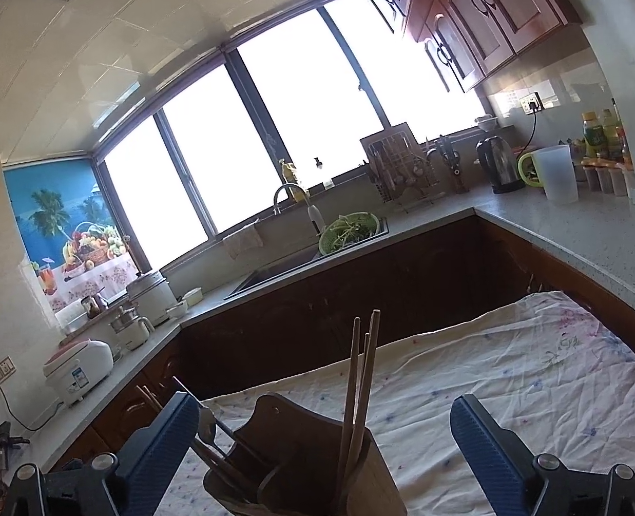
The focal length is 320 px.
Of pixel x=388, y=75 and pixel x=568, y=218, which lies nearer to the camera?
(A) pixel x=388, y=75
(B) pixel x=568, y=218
B
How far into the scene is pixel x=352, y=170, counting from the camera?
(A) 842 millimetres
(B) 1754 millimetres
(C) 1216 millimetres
B
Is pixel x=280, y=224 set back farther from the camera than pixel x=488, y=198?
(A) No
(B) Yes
B
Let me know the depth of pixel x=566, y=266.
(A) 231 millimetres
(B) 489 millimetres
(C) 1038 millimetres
B
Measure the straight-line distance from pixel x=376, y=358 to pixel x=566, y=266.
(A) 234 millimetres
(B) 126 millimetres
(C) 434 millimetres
C
